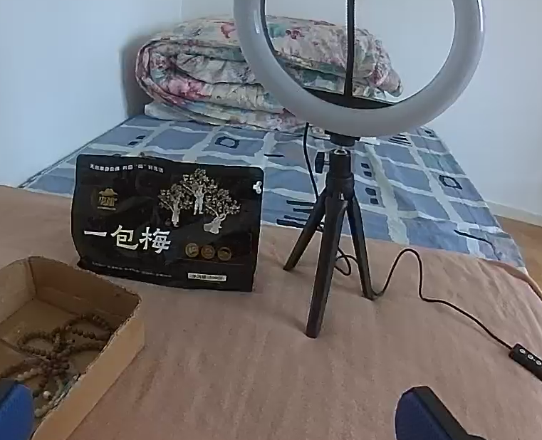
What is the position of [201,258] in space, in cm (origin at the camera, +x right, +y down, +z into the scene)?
(-8.3, 4.6, 51.8)

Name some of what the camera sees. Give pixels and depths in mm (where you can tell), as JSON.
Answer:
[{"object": "ring light", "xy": [357, 11]}, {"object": "box", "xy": [100, 367], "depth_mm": 335}, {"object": "bag", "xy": [168, 225], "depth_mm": 517}, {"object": "bead strands", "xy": [65, 339]}, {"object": "blanket", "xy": [243, 438], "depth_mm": 344}]

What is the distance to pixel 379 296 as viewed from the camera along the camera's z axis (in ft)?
1.84

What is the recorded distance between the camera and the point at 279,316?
0.50 metres

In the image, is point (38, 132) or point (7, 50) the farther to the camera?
point (38, 132)

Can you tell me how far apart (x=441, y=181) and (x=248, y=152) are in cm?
49.6

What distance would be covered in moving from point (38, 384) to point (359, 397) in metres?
0.31

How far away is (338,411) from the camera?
38.2cm

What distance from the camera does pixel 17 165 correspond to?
777 mm

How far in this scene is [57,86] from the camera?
2.853ft

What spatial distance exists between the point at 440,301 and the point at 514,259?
0.922 ft

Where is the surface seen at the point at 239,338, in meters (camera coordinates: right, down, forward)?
(-0.033, 0.128, 0.462)

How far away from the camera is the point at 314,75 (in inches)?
45.55

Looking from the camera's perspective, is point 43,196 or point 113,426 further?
point 43,196

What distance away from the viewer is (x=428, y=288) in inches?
23.15

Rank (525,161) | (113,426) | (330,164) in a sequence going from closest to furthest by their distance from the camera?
(113,426) < (330,164) < (525,161)

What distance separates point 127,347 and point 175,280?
0.15 m

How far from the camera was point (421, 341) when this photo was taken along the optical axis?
0.49 metres
